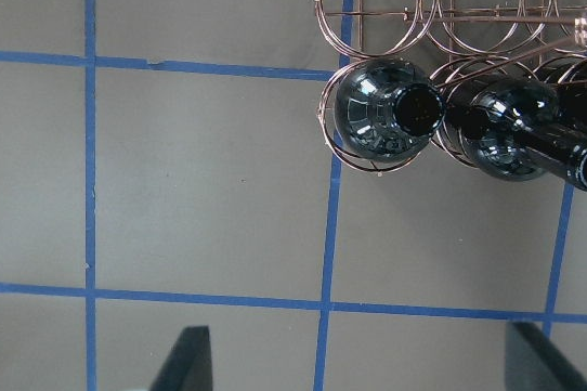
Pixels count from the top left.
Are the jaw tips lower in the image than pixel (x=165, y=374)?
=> No.
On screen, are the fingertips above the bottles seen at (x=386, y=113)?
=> No.
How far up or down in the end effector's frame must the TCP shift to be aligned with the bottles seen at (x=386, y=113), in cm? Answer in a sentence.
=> For the arm to point straight at the bottles seen at (x=386, y=113), its up/down shift in gripper coordinates is 6.9 cm up.
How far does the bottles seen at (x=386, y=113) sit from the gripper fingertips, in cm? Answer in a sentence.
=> The distance from the fingertips to the bottles seen at (x=386, y=113) is 12.3 cm.
